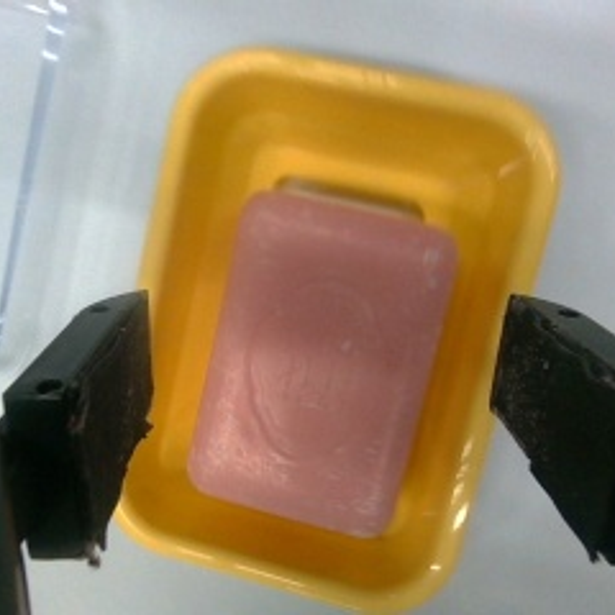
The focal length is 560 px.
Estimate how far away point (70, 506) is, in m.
0.072
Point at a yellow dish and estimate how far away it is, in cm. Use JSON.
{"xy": [418, 142], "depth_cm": 14.1}
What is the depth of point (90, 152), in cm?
17.4
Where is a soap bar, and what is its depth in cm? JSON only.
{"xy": [342, 267], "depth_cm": 12.7}
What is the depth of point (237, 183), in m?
0.156
